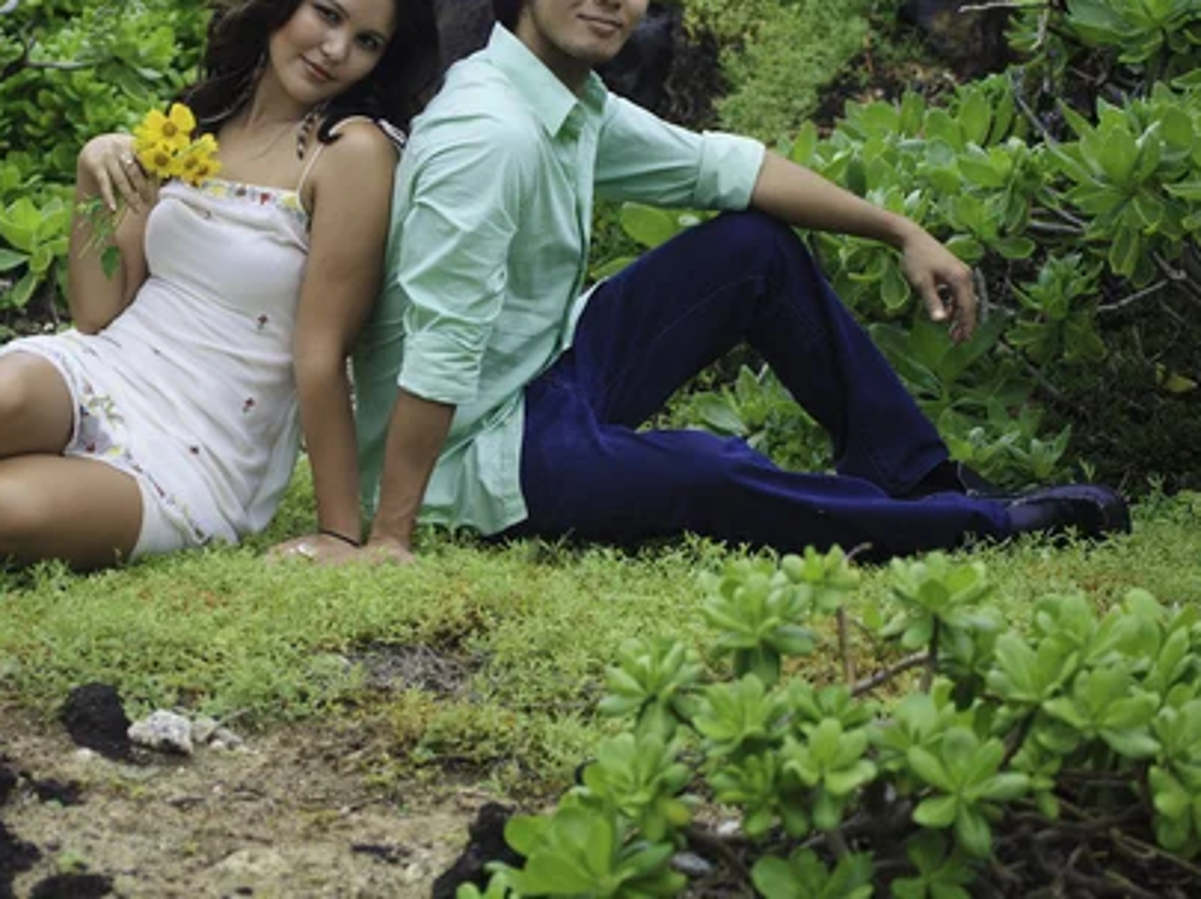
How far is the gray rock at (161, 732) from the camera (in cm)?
309.2
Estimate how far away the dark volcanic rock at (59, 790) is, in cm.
292.8
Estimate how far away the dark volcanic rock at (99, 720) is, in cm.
311.9
